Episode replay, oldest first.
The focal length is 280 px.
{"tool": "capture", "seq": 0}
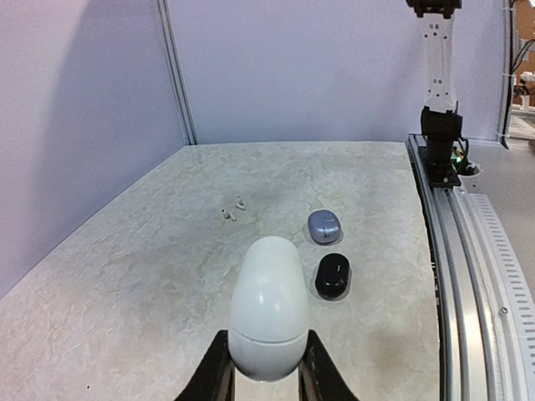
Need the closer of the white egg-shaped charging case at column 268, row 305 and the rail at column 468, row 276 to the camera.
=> the white egg-shaped charging case
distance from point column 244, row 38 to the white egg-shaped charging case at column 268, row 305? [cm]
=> 84.9 centimetres
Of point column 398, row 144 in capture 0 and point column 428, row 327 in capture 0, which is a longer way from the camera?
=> point column 398, row 144 in capture 0
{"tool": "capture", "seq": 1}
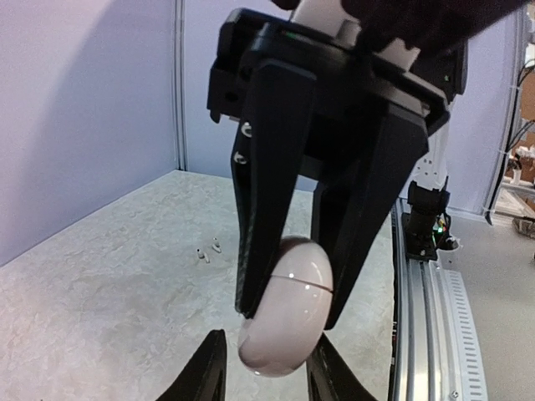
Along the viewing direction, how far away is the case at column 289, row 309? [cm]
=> 7.3 centimetres
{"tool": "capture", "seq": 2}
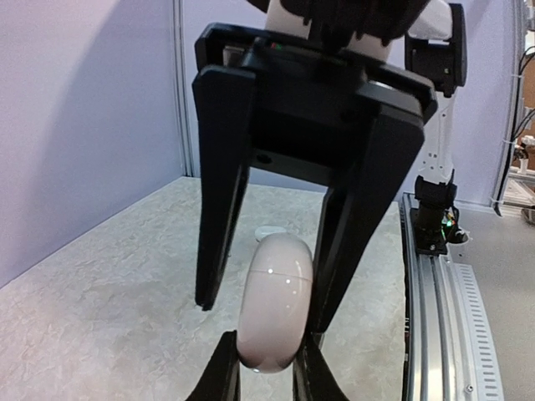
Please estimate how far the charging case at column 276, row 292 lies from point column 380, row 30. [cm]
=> 8.3 centimetres
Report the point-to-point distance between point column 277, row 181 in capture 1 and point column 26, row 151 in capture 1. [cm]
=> 63.8 centimetres
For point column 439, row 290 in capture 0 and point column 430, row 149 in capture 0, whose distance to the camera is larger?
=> point column 430, row 149 in capture 0
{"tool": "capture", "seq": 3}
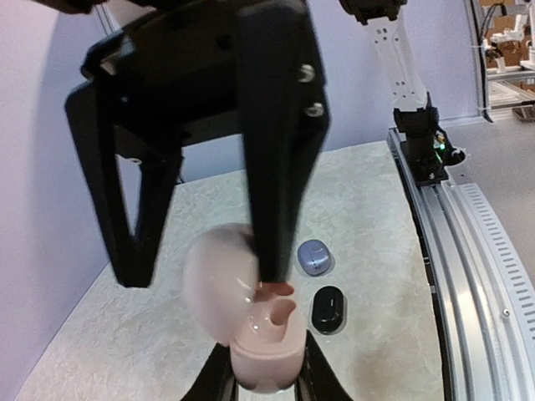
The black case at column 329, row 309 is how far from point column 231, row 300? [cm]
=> 28.6 centimetres
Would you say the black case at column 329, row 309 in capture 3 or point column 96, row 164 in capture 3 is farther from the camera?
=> the black case at column 329, row 309 in capture 3
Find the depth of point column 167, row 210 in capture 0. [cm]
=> 57.2 centimetres
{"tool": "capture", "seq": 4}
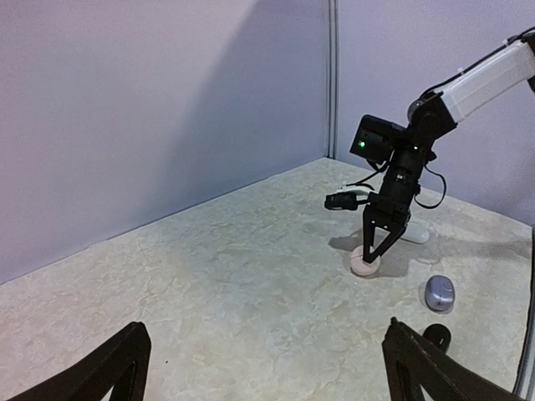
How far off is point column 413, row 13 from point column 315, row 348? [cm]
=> 85.2 centimetres
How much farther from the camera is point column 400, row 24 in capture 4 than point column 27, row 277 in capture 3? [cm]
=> 21.1 centimetres
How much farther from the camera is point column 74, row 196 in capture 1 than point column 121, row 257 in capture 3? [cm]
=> 50.6 centimetres
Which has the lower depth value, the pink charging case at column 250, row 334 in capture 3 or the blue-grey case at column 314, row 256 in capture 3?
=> the pink charging case
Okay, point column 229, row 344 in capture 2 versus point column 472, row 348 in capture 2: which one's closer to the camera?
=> point column 229, row 344 in capture 2
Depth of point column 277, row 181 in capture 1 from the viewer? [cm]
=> 8.1 centimetres
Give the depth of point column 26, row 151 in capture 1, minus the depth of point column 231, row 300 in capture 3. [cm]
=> 38.2 centimetres
